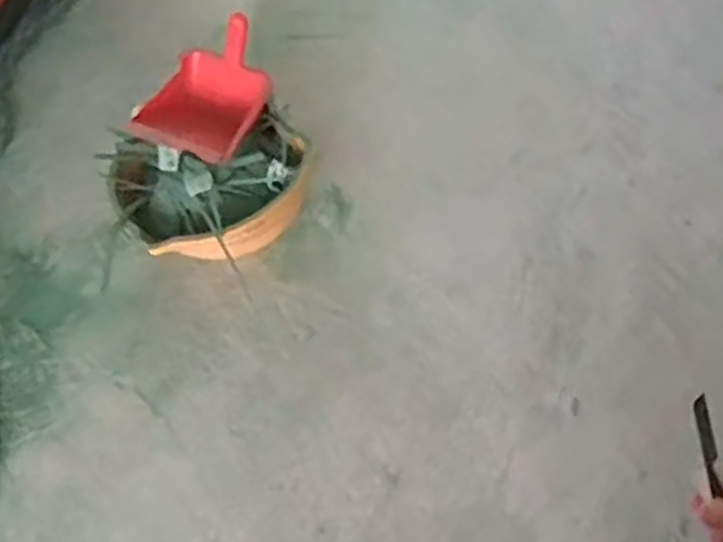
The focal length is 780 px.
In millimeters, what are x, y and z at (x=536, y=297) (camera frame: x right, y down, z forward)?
(353, 53, 1547)

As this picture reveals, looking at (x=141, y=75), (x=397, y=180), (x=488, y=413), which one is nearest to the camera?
(x=488, y=413)

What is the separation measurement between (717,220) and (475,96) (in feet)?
2.059

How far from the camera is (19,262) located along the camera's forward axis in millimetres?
1854

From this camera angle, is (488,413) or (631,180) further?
(631,180)

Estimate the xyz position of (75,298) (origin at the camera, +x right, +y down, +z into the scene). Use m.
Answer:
(-0.608, 0.058, 1.794)

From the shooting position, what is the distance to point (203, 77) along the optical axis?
1.732 metres

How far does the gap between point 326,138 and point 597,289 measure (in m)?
0.795

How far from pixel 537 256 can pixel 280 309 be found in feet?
1.789

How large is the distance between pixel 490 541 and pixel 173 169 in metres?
0.960

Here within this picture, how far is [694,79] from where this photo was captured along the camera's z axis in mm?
1776

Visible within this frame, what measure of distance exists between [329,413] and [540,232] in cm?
57.1

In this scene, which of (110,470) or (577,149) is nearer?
(110,470)

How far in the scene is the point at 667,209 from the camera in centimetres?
158.8

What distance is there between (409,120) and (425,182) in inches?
7.76

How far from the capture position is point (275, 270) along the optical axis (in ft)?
5.599

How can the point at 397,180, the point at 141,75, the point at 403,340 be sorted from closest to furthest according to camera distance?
the point at 403,340
the point at 397,180
the point at 141,75

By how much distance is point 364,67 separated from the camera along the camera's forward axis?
1994 millimetres

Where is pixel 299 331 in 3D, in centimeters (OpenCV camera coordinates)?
(-12.2, 12.3, 163.4)

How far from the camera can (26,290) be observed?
5.965 feet

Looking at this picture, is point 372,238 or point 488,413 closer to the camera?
point 488,413

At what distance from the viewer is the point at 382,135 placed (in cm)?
191.2

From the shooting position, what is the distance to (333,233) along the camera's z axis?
5.713ft
